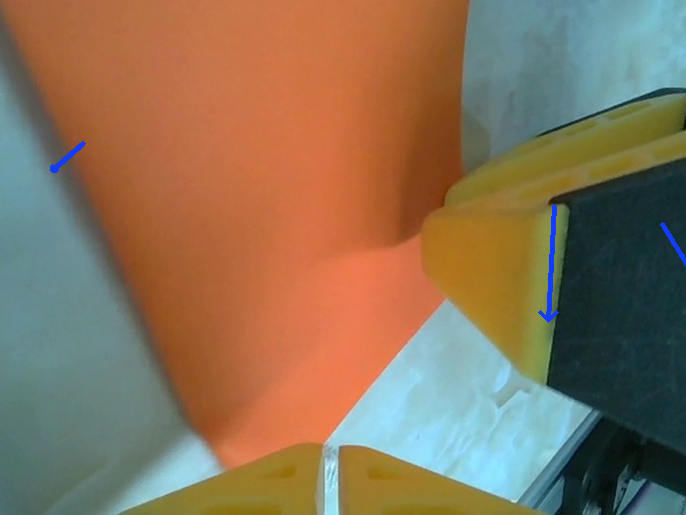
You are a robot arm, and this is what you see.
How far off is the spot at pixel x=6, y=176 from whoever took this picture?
7.0 cm.
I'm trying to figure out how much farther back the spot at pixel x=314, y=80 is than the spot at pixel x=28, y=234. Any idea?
2.9 cm.
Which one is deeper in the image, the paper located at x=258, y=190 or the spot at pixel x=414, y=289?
The spot at pixel x=414, y=289.
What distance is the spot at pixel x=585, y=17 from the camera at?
18.2 cm.
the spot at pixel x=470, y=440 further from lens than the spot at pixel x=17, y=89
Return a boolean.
True
